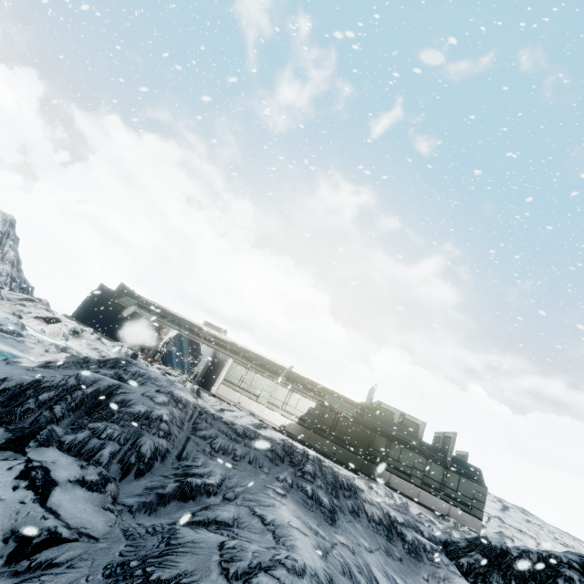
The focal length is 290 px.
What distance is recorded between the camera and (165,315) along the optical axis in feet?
82.4

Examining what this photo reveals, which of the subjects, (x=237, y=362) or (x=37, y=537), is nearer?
(x=37, y=537)

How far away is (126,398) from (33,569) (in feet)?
9.05

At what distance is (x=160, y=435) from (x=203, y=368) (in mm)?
17950

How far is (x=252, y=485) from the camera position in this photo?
4.51m

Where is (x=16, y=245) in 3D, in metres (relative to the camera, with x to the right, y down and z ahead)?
(-21.71, -3.71, 23.05)

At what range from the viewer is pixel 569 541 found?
31.5m

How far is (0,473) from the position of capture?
9.50ft

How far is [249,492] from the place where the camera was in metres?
4.32

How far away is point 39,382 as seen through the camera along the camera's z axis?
461 centimetres

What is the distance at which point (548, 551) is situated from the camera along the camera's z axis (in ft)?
25.0

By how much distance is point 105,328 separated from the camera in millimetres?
23625

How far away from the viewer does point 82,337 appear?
18000mm

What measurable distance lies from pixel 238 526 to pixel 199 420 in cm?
266

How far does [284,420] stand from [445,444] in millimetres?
11139

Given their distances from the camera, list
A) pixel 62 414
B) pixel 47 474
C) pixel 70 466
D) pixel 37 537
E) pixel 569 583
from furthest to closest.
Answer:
pixel 569 583 → pixel 62 414 → pixel 70 466 → pixel 47 474 → pixel 37 537

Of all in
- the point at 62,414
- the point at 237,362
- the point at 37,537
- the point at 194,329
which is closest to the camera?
the point at 37,537

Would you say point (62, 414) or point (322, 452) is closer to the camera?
point (62, 414)

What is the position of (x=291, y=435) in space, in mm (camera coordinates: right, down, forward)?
(-30, 9575, 19453)

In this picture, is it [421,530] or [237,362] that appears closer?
[421,530]

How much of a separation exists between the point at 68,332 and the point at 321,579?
66.3ft

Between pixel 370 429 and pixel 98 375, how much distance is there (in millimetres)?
18169

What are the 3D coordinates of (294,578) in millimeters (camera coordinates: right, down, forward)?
(19, 2396, 2438)
